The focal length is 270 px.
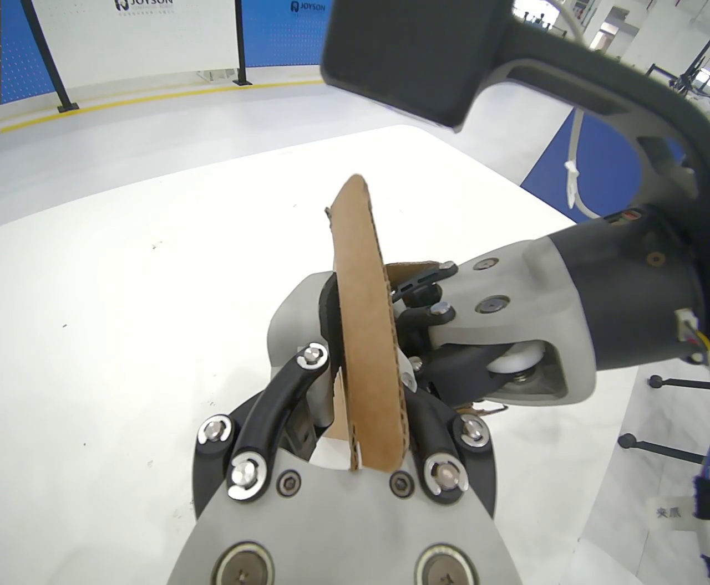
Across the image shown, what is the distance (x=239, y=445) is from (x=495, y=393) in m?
0.095

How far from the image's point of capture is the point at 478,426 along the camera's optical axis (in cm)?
7.5

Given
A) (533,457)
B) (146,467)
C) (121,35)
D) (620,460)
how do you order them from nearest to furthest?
(146,467) → (533,457) → (620,460) → (121,35)

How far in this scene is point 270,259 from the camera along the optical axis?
12.10 inches

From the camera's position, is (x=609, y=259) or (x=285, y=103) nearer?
(x=609, y=259)

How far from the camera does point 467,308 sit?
106mm

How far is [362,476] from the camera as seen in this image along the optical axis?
60mm

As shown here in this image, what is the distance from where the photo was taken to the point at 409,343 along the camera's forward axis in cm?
11.5

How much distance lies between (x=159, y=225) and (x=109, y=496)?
27.3cm

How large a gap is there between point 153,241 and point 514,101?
17.207 ft

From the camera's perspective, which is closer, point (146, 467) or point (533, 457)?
point (146, 467)

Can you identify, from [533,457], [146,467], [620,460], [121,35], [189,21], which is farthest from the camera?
[189,21]

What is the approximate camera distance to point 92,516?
0.152 m

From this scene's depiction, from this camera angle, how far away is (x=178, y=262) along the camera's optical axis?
0.926 feet

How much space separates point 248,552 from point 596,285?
118 mm

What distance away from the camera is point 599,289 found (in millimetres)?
81

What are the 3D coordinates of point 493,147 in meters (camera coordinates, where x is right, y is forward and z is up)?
(1.479, 2.581, 1.529)

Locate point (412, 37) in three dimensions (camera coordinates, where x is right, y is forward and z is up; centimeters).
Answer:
(1.2, 4.6, 4.9)

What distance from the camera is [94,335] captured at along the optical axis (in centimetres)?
22.1

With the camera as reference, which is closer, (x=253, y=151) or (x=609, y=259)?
(x=609, y=259)

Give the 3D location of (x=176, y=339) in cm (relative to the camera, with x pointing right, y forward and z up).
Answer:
(-15.1, 23.3, -3.6)

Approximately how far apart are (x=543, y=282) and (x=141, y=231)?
0.378 m

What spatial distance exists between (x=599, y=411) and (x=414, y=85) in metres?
0.356
